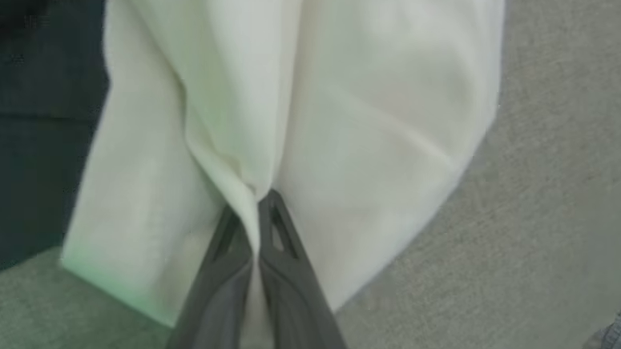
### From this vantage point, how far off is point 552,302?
approx. 0.155 m

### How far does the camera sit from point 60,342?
approx. 0.074 m

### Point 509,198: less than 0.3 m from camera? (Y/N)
Y

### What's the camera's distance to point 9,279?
approx. 0.069 m

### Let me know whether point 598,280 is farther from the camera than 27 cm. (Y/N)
N

